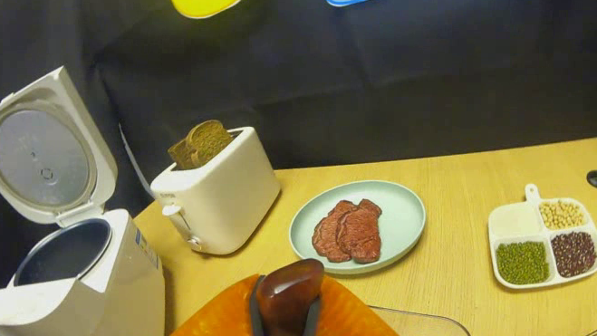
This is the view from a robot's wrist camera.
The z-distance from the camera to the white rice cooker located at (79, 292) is 6.8 in.
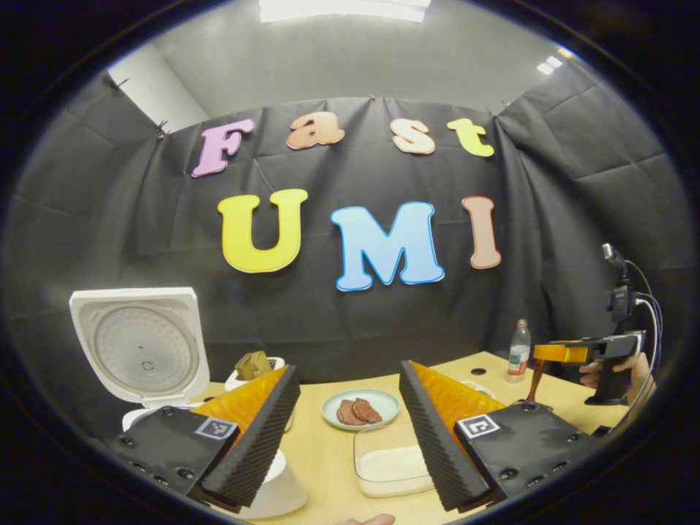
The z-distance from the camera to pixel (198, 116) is 64.9 in.
